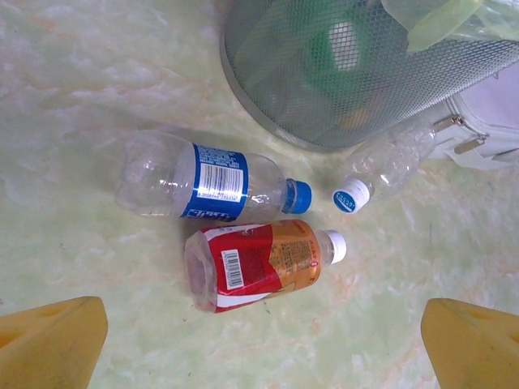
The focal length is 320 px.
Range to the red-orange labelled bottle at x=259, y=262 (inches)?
Its depth is about 8.7 inches.
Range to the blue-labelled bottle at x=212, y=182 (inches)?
Its depth is about 8.8 inches.
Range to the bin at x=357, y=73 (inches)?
Its depth is about 9.1 inches.
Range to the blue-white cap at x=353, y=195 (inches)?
Its depth is about 11.7 inches.
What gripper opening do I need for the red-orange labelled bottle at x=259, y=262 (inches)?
Somewhere near 2.1 inches.
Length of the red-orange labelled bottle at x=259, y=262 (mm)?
Somewhere around 132 millimeters.
